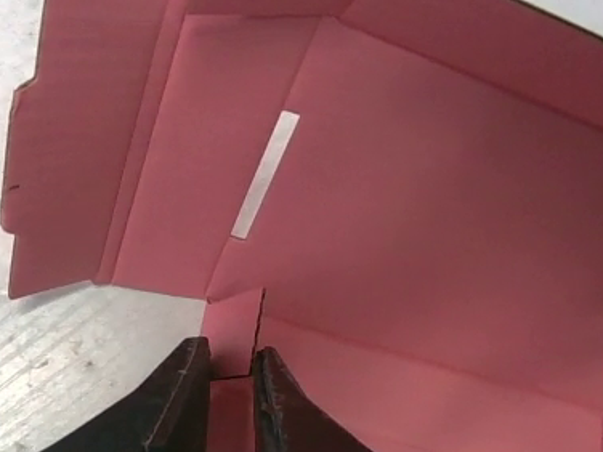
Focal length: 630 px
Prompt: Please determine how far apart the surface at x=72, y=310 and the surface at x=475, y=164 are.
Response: 98mm or so.

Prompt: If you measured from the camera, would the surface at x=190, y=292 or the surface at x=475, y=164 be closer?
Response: I'd say the surface at x=475, y=164.

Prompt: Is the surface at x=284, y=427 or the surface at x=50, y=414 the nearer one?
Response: The surface at x=284, y=427 sits closer.

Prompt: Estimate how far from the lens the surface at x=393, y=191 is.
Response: Looks like 140mm.

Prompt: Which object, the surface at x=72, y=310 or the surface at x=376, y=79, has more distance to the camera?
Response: The surface at x=72, y=310 is farther.

